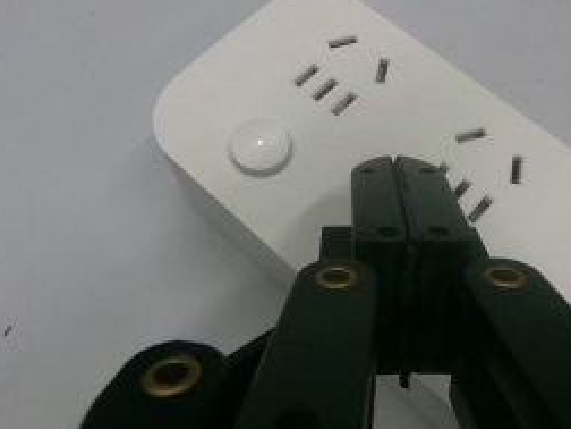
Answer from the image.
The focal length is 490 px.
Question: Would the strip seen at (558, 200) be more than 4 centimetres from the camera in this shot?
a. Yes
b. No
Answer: a

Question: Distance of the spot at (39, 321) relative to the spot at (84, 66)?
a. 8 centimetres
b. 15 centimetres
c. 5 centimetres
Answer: a

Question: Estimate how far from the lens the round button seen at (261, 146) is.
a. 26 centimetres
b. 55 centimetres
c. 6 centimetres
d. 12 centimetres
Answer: d

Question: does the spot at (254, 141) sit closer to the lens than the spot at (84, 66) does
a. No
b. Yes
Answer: b

